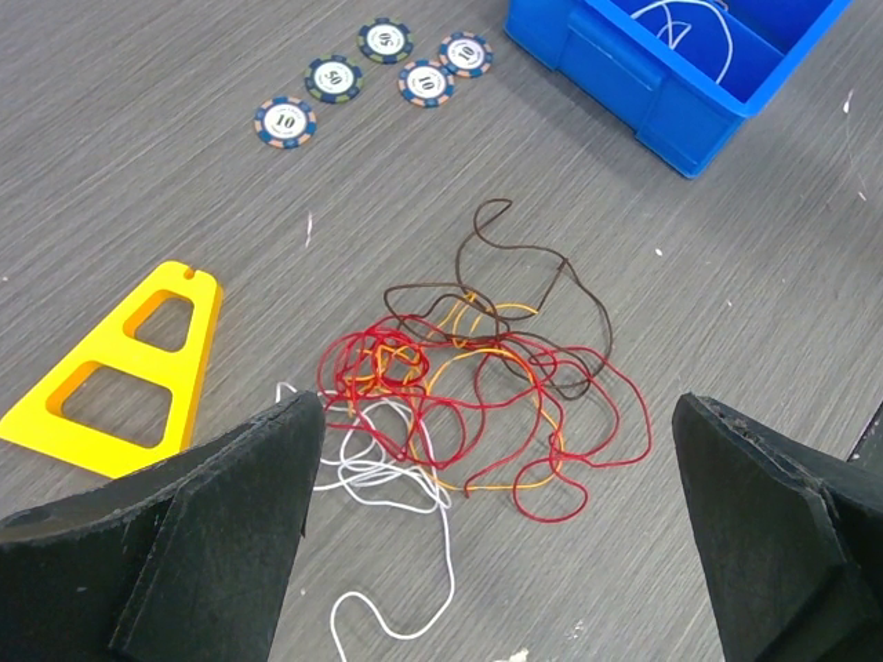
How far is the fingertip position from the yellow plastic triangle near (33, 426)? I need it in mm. 309 millimetres
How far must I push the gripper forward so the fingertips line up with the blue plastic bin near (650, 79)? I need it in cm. 30.3 centimetres
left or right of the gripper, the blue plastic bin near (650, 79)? right
